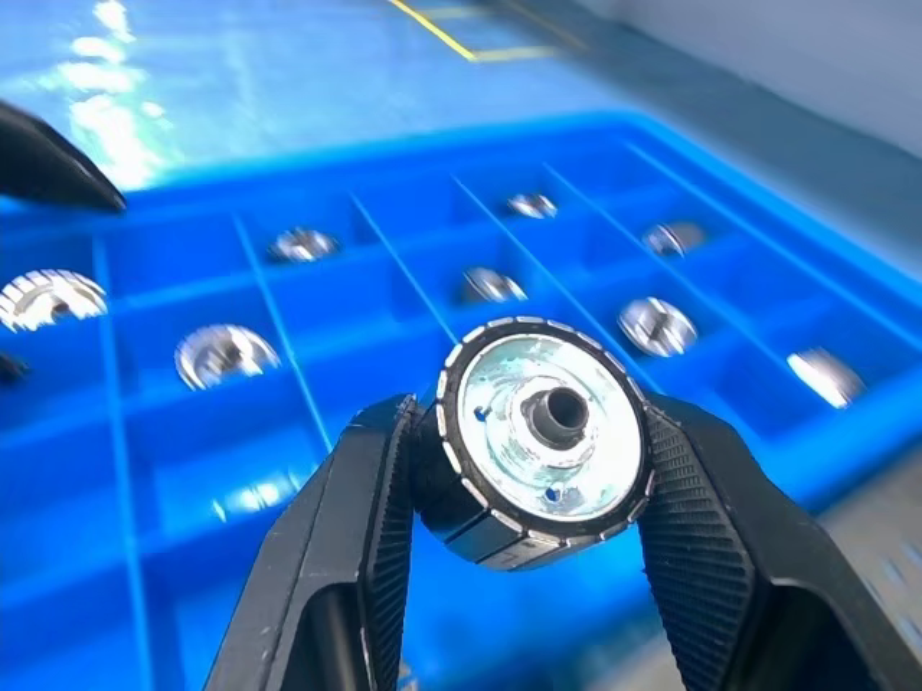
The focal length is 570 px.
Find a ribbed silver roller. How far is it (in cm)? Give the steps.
Pixel: (533, 471)
Edge pixels: (515, 319), (542, 565)
Size in pixels = sqrt((542 - 515)^2 + (565 - 319)^2) = 247 px
True size: about 3.9 cm
Depth = focal length * true size / size in pixels = 570 * 3.9 / 247 = 9.0 cm
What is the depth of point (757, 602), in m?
0.061
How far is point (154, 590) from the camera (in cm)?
14.4
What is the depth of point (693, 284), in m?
0.248
